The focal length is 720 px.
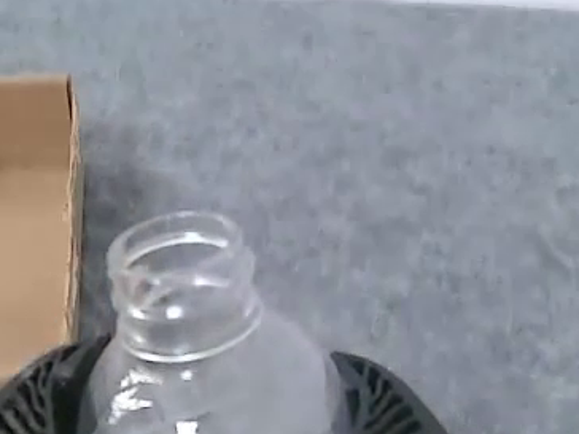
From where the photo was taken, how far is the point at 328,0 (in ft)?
1.628

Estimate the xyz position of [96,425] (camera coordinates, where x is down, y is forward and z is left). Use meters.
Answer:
(0.033, 0.110, 0.030)

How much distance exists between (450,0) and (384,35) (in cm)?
6.8

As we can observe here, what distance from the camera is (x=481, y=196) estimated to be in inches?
14.73

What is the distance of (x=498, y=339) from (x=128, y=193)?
0.606 ft

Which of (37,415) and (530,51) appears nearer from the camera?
(37,415)

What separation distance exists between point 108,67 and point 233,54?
0.076 meters

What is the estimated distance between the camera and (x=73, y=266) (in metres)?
0.255

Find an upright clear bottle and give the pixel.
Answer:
(183, 363)

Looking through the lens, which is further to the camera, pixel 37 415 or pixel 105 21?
pixel 105 21

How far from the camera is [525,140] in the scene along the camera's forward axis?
1.343 ft

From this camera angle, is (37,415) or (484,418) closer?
(37,415)

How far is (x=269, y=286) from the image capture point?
0.320 meters

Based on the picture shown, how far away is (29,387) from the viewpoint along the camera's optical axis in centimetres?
10.8

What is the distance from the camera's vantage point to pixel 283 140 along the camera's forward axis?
15.35 inches

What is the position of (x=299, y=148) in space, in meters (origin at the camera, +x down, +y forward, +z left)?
(-0.037, 0.387, -0.005)

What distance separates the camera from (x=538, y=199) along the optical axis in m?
0.377

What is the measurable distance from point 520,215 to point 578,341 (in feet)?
0.242
